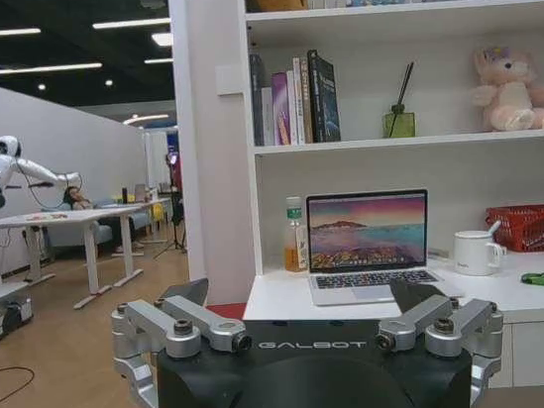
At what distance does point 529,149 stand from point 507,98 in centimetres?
22.0

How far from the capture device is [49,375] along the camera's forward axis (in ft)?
7.052

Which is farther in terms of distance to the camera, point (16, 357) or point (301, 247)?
point (16, 357)

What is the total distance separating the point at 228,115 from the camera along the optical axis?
126.4 cm

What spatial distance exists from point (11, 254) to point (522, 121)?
5.072m

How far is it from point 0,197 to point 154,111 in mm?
4589

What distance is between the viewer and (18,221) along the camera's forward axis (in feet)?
10.916

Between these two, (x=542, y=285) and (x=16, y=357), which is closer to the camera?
(x=542, y=285)

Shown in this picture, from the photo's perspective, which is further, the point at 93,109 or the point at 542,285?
the point at 93,109

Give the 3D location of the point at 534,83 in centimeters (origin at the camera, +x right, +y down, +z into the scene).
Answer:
(79.7, -36.5, 114.9)

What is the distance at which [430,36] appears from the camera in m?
1.176

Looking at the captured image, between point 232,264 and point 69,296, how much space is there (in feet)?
9.556

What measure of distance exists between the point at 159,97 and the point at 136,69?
576mm

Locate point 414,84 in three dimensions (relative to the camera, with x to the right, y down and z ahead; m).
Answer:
(0.455, -0.380, 1.222)

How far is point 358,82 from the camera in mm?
1226

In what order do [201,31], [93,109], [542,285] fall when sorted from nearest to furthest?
1. [542,285]
2. [201,31]
3. [93,109]

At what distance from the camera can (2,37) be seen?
654.3cm

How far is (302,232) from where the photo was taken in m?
1.053

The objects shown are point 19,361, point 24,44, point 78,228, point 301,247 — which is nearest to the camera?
point 301,247

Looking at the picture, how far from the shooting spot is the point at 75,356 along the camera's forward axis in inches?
92.73

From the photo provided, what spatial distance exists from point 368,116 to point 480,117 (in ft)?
1.178

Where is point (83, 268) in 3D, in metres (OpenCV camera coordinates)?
(-2.104, 0.727, 4.396)

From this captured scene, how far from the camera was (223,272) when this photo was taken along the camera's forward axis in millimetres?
1309
